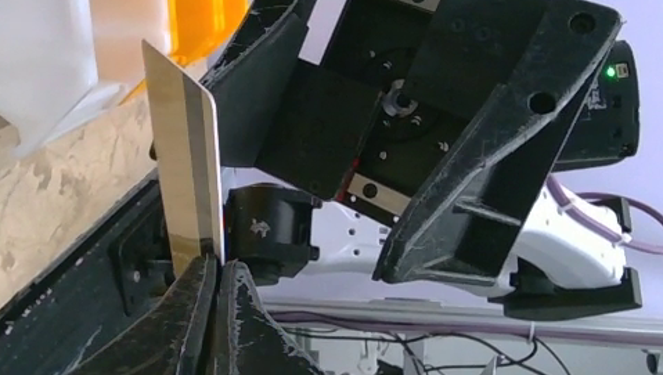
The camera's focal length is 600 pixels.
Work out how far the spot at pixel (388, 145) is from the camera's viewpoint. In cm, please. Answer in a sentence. Measured from the camera, the spot at pixel (388, 145) is 25.0 cm away.
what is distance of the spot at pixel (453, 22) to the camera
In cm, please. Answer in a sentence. The z-distance from the camera to the spot at pixel (453, 22) is 22.8 cm.
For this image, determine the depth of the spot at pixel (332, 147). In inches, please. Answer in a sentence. The spot at pixel (332, 147) is at a depth of 9.5 in.
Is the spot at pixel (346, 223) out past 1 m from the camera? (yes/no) No
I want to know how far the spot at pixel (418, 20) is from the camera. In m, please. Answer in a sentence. The camera is separated from the spot at pixel (418, 20) by 0.248 m.
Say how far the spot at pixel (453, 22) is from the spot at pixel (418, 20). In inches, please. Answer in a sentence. Measured point to point, the spot at pixel (453, 22) and the spot at pixel (418, 20) are 0.9 in apart.
